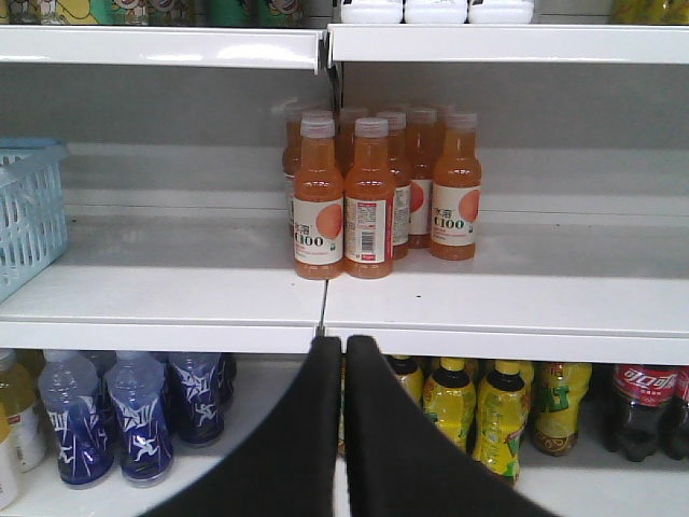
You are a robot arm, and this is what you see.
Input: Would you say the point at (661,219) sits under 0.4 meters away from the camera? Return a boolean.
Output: false
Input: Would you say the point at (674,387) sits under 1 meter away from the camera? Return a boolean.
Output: true
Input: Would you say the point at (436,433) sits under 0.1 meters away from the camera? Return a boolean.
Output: true
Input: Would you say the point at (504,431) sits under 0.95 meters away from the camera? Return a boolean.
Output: true
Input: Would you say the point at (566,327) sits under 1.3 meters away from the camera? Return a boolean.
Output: true
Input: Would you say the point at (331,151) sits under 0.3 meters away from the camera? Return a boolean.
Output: false
